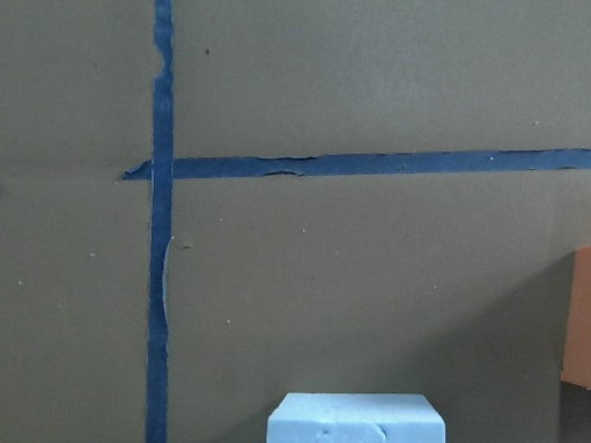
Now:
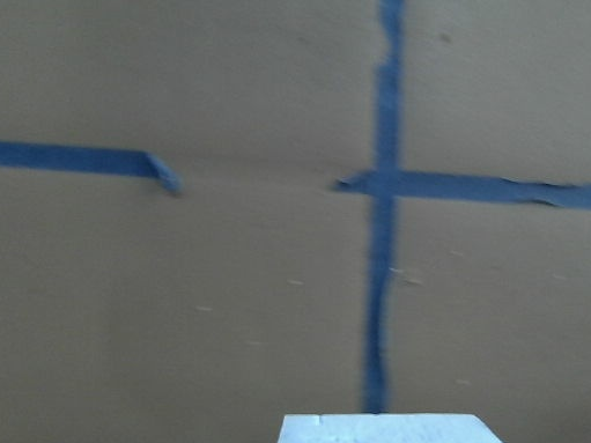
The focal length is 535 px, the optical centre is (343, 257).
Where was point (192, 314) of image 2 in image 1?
[11, 286]
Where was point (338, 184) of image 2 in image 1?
[125, 174]
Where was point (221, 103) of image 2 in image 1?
[31, 118]
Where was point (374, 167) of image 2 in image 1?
[154, 158]
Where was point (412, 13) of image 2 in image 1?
[179, 35]
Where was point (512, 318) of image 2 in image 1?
[269, 268]
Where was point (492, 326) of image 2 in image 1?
[252, 276]
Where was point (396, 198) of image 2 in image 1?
[171, 181]
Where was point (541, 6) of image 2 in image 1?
[281, 20]
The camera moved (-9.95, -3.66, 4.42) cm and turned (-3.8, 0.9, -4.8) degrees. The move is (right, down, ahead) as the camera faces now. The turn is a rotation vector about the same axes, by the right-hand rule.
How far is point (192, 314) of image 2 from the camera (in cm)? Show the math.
Same point in image 1: (11, 286)
Lens distortion: small
With the camera's turn undone = (11, 286) rotated by (3.8, -0.9, 4.8) degrees = (-1, 222)
Shift in x = -1 − 192 = -193 px
Pixels from centre = -1 − 343 = -344 px
Depth = (focal length × move right − pixels from centre × move ahead) / shift = (535 × (-9.95) − (-344) × 4.42) / (-193) = (-5323.25 − (-1520.48)) / (-193) = -3802.77 / (-193) = 19.7 cm
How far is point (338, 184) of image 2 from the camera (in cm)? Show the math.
Same point in image 1: (125, 174)
Lens distortion: small
With the camera's turn undone = (125, 174) rotated by (3.8, -0.9, 4.8) degrees = (121, 118)
Shift in x = 121 − 338 = -217 px
Pixels from centre = 121 − 343 = -222 px
Depth = (focal length × move right − pixels from centre × move ahead) / shift = (535 × (-9.95) − (-222) × 4.42) / (-217) = (-5323.25 − (-981.24)) / (-217) = -4342.01 / (-217) = 20.0 cm
